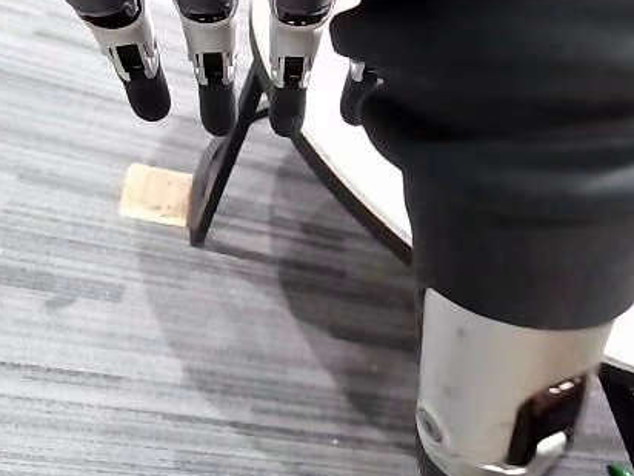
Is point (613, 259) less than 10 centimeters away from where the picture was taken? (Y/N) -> Y
